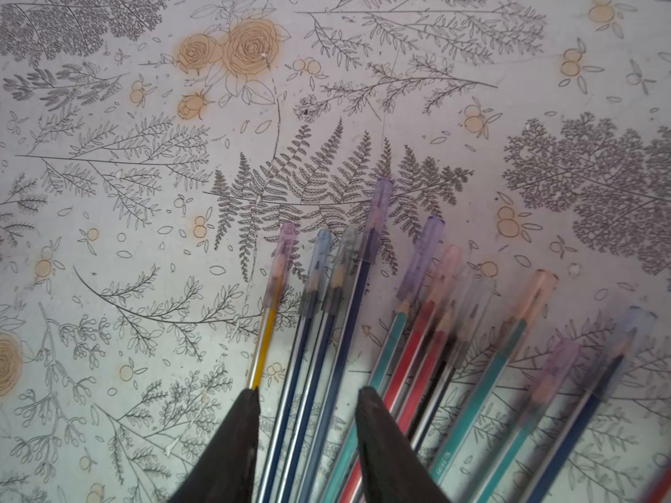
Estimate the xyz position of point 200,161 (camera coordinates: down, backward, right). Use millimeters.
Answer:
(-57, -182, -93)

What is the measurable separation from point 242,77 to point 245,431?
20.0 cm

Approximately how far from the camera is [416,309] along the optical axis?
164 mm

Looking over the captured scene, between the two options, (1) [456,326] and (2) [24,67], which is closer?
(1) [456,326]

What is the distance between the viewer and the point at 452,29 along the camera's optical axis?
188mm

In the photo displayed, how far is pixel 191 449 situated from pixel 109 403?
6.0 cm

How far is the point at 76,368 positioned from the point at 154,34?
0.750 feet

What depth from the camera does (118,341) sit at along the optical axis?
0.168m

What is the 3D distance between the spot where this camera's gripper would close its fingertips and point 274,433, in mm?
79

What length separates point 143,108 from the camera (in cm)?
19.0

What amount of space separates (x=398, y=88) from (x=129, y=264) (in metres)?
0.205

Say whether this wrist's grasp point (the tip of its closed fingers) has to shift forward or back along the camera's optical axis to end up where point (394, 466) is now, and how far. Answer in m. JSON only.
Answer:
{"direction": "back", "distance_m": 0.029}

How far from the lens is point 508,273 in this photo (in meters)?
0.166

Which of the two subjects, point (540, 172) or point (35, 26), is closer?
point (540, 172)

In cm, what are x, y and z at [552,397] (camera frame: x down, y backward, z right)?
(6.7, -15.3, 10.5)

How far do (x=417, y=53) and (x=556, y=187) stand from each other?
11.1cm

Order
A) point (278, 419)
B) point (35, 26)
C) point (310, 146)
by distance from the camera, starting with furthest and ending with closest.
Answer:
point (35, 26), point (310, 146), point (278, 419)

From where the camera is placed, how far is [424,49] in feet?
0.612

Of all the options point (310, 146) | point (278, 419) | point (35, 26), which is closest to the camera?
point (278, 419)

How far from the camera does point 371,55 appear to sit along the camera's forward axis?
7.39 inches

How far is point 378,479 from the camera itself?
0.243ft

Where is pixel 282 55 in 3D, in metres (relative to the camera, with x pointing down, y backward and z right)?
(-0.127, -0.191, -0.038)

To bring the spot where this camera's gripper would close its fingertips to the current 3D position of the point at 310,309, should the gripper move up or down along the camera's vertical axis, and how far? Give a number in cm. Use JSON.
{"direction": "up", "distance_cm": 1.9}

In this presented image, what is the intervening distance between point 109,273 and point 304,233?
0.134 m

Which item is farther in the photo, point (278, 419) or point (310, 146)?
point (310, 146)

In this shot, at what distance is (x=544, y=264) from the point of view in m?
0.166

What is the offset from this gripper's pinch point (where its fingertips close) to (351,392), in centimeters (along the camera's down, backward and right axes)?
(2.4, -6.6, 1.8)
